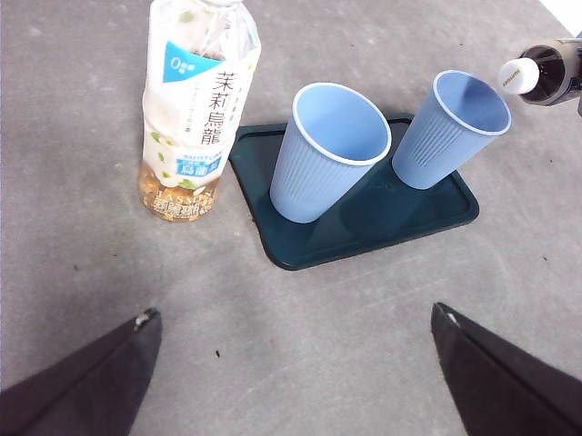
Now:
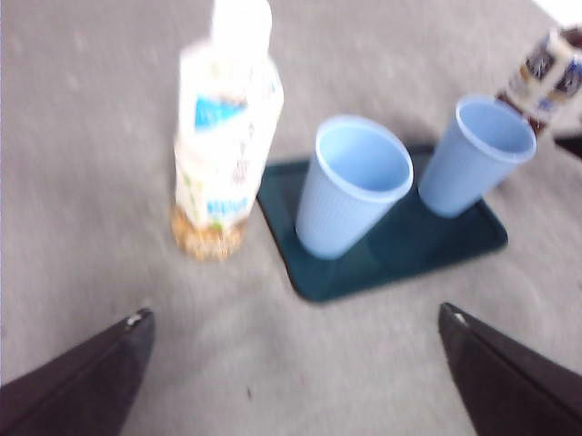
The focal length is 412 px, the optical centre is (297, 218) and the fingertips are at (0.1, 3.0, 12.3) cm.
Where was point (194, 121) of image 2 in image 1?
[164, 73]
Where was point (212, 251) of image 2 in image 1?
[181, 211]
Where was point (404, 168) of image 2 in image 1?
[382, 134]
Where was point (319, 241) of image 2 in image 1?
[293, 204]
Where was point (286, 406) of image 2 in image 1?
[256, 366]
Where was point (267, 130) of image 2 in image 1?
[243, 86]
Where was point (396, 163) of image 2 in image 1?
[373, 129]
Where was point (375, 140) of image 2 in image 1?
[353, 104]
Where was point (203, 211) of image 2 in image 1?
[172, 169]
